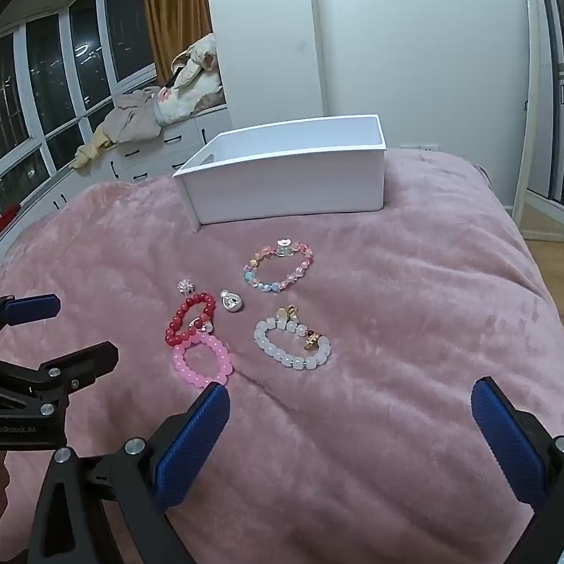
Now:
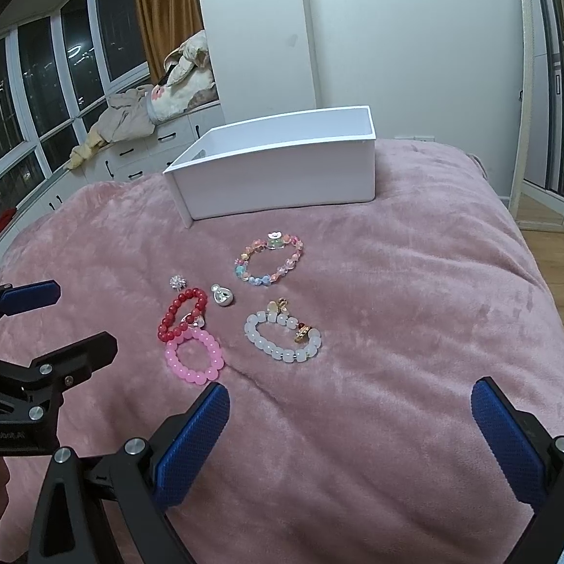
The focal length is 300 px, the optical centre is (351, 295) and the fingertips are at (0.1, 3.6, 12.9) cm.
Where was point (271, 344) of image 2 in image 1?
[281, 351]
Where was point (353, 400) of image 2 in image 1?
[363, 408]
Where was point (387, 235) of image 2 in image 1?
[396, 245]
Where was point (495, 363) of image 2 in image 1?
[501, 373]
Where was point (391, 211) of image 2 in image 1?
[400, 221]
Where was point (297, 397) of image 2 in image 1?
[308, 404]
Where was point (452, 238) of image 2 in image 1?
[460, 249]
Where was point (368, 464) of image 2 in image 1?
[377, 470]
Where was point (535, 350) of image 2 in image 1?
[540, 361]
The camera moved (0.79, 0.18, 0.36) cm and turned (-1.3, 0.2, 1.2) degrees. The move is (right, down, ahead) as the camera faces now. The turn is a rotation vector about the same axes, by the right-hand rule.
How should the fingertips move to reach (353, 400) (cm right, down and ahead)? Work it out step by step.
Same point in image 1: (363, 408)
Lens distortion: small
With the camera's turn undone = (363, 408) rotated by (1.3, -0.2, -1.2) degrees = (364, 400)
Parallax in x = 364 - 353 = 11 px
Pixels from centre = 364 - 351 = 13 px
Depth = (focal length * move right - pixels from centre * move ahead) / parallax = (300 * 0.79 - 13 * 0.36) / 11 = (237 - 4.68) / 11 = 232.32 / 11 = 21.1 cm
Right of the camera ~ 0.1 cm
Down from the camera ~ 7.8 cm
From the fingertips = (right, down, depth) - fingertips = (0.1, 7.8, 21.1) - (0.1, 3.6, 12.9) = (0.0, 4.2, 8.2) cm
Between the fingers? no
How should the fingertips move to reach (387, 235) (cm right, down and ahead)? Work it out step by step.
Same point in image 1: (396, 245)
Lens distortion: small
With the camera's turn undone = (396, 245) rotated by (1.3, -0.2, -1.2) degrees = (394, 237)
Parallax in x = 394 - 387 = 7 px, too small to triangulate
Estimated depth ~ 32.3 cm
Right of the camera = (x - centre x) * depth / focal length = (387 - 351) * 32.3 / 300 = 3.9 cm
Down from the camera = (y - centre y) * depth / focal length = (235 - 295) * 32.3 / 300 = -6.5 cm
From the fingertips = (right, down, depth) - fingertips = (3.9, -6.5, 32.3) - (0.1, 3.6, 12.9) = (3.8, -10.1, 19.4) cm
Between the fingers? no
